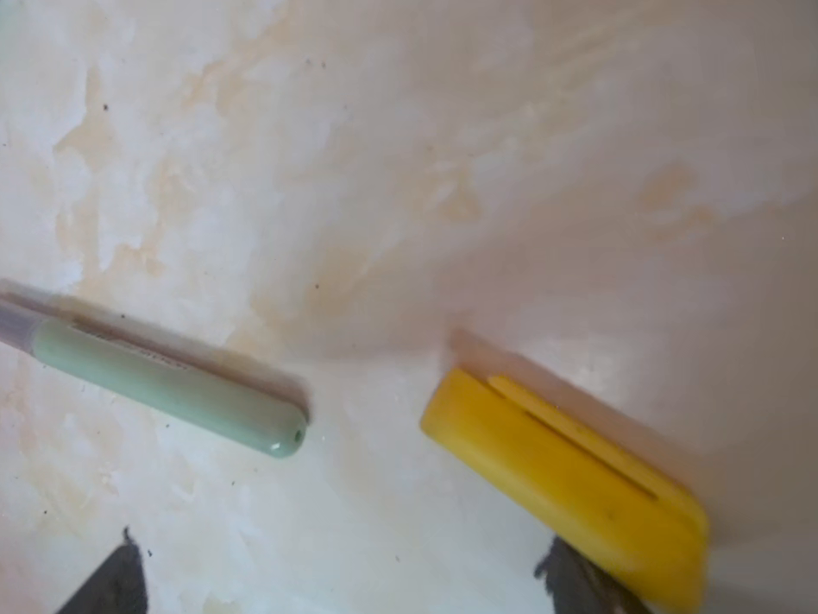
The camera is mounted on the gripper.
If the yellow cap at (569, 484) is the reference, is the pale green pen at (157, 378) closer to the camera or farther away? Farther
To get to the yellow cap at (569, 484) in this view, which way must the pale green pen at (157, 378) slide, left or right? Right
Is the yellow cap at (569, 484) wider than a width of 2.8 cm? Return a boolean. False
